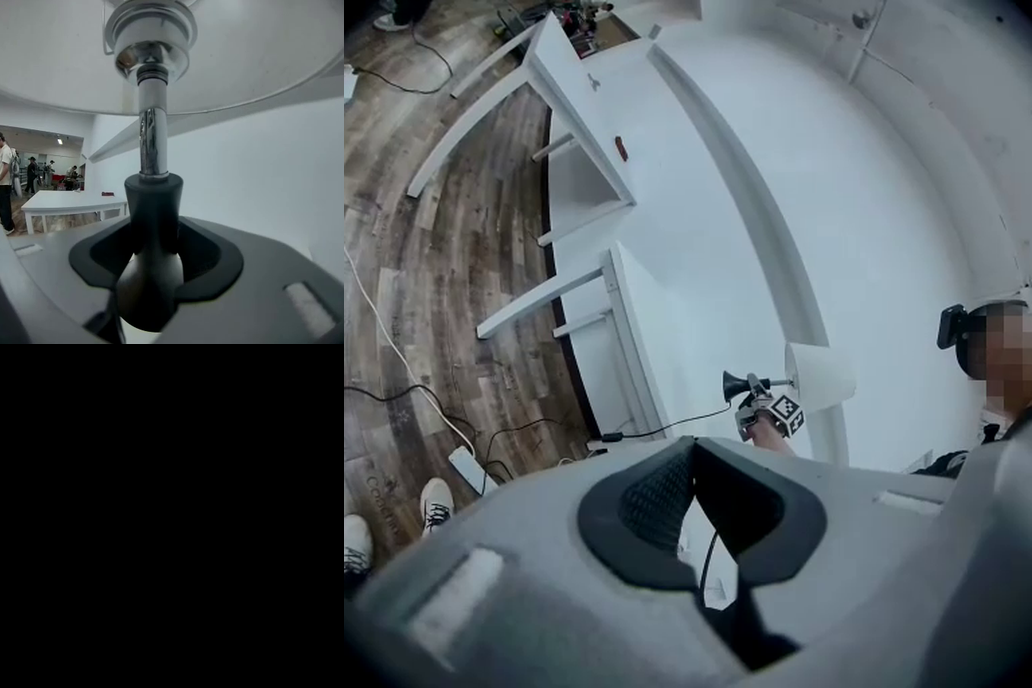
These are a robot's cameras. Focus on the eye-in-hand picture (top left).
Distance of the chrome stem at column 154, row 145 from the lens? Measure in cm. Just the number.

7.6

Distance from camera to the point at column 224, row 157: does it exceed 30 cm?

yes

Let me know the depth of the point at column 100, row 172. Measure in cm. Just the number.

199.8

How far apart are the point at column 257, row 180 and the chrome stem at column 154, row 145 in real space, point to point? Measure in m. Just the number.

0.472

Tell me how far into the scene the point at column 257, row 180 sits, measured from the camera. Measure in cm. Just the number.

39.7

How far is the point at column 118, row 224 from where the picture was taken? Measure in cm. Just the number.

8.1

